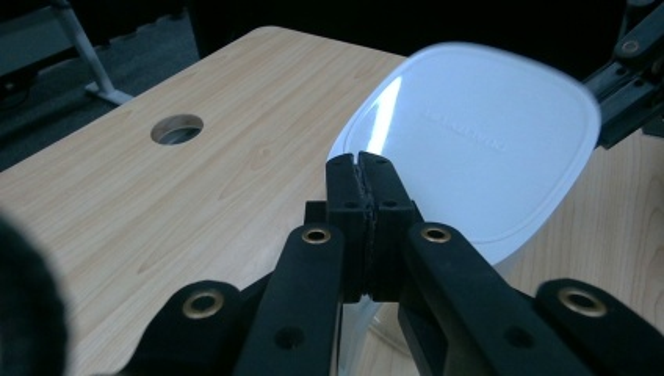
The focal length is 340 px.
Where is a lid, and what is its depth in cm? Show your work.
Position in the image: (479, 121)
Edges: (388, 77), (566, 193)
Size in pixels = sqrt((566 - 388)^2 + (193 - 77)^2) = 212 px
Real size ≈ 7.9 cm
Depth = focal length * real size / size in pixels = 340 * 7.9 / 212 = 12.7 cm
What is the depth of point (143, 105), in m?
0.358
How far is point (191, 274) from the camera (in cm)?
22.2
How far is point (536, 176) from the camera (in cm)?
11.1
